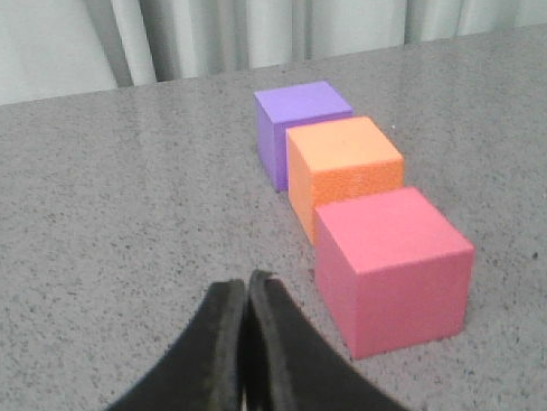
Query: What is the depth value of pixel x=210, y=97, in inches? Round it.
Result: 23 in
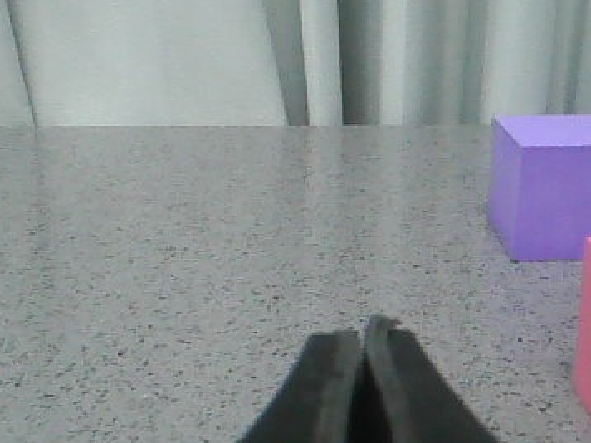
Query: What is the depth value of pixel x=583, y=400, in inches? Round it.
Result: 11 in
